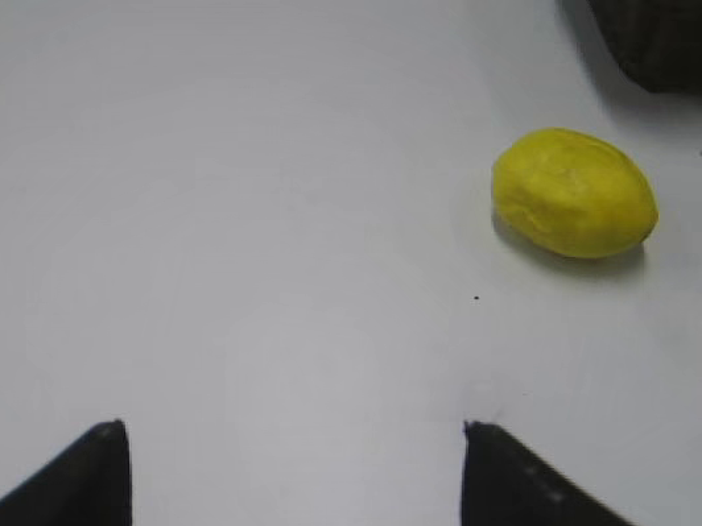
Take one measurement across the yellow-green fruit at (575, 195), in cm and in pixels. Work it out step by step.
Real size ≈ 6.4 cm
Opposite edges: (550, 252), (600, 140)
Size in the image = sqrt((600 - 550)^2 + (252 - 140)^2) = 123 px
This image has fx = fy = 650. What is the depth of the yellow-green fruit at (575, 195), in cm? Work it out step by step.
Distance from the camera = focal length * real size / size in the image = 650 * 6.4 / 123 = 33.8 cm
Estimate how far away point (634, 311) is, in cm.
35.2
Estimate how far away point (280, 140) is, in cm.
43.5
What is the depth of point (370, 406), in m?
0.34
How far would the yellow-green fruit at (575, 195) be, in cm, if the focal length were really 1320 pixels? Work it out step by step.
Distance from the camera = focal length * real size / size in the image = 1320 * 6.4 / 123 = 68.7 cm
